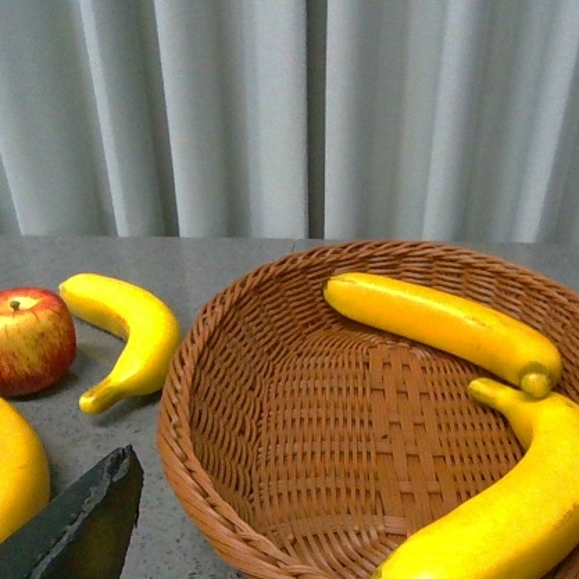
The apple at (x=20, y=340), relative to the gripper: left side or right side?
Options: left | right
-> left
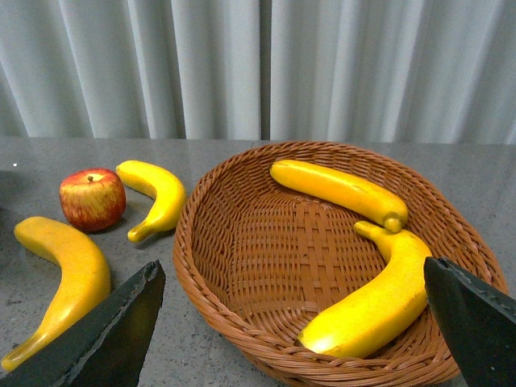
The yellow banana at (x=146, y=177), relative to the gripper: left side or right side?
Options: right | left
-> left
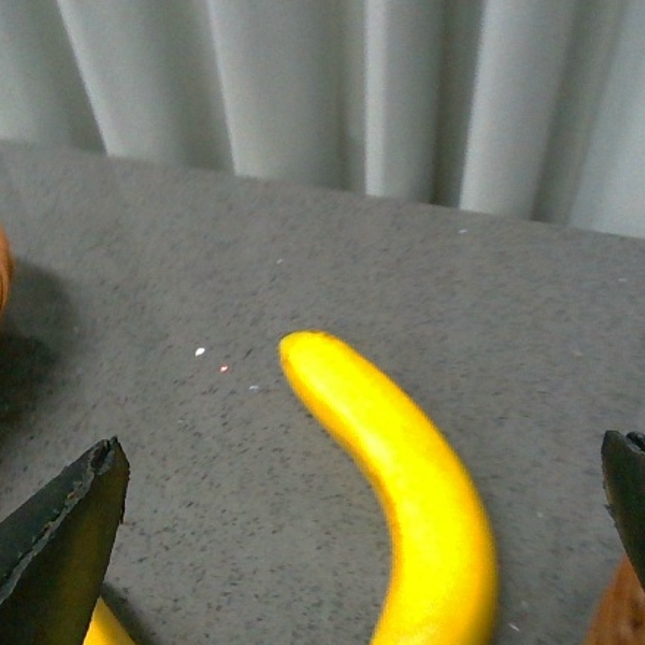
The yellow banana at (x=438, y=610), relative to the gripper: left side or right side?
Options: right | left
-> right
